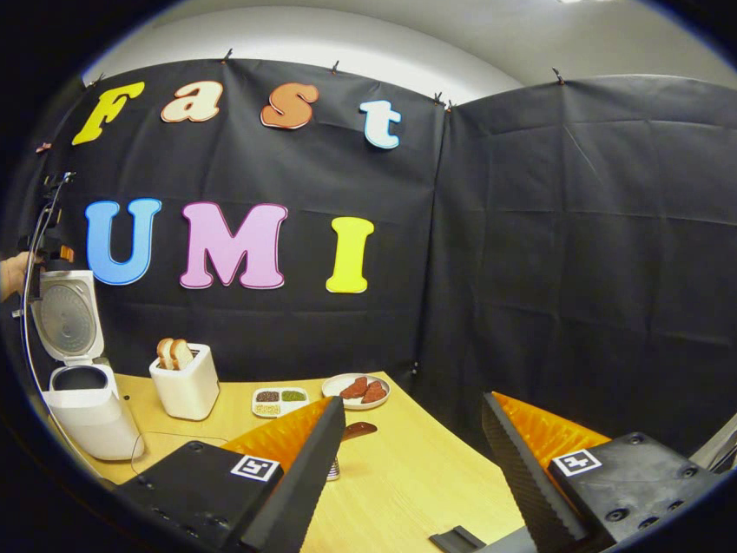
The Euclidean distance from the dark brown spoon bowl @ (357, 430) to the spot at pixel (445, 91) measures 190 cm.
From where the picture was taken, the dark brown spoon bowl @ (357, 430) is about 40 cm away.
Between the spot at pixel (435, 263) and the plate @ (338, 385), the one closer to the camera is the plate @ (338, 385).
The range from the camera to the spot at pixel (445, 91) is 131 cm.
